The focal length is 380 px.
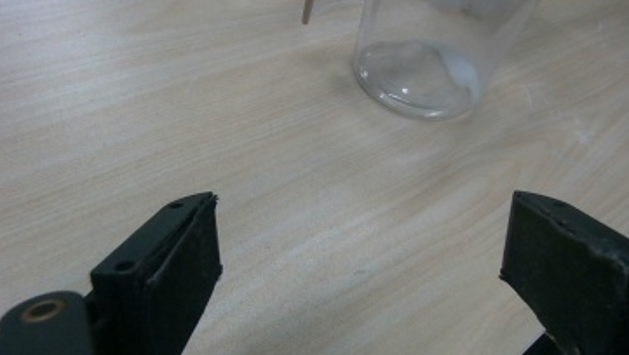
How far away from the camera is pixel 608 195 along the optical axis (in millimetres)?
189

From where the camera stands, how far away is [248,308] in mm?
136

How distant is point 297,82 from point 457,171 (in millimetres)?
100

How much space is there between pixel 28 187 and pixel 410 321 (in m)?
0.16

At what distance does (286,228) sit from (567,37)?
27.4cm

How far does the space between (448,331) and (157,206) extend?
0.12 meters

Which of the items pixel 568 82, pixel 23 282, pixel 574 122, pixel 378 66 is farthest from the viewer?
pixel 568 82

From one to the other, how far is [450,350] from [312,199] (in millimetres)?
82

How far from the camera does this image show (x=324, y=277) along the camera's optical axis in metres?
0.15

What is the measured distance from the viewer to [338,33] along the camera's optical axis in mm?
248

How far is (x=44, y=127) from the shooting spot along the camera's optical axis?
0.578 ft

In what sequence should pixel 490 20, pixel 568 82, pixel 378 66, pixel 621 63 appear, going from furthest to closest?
pixel 621 63 > pixel 568 82 > pixel 378 66 > pixel 490 20

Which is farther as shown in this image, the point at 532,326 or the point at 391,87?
the point at 391,87

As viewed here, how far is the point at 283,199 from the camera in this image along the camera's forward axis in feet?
0.55

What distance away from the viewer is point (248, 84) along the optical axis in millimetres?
208

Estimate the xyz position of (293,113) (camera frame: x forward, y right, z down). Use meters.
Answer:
(0.199, -0.011, -0.033)

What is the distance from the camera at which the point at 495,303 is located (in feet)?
0.48

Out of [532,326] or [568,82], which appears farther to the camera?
[568,82]

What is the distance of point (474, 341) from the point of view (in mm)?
138

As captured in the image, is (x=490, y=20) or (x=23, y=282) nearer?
(x=23, y=282)

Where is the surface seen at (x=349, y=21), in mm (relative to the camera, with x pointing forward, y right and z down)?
(257, 24, -106)

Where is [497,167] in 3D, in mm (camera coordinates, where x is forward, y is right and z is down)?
(192, 95, -5)

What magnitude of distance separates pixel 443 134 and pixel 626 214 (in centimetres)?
10.0
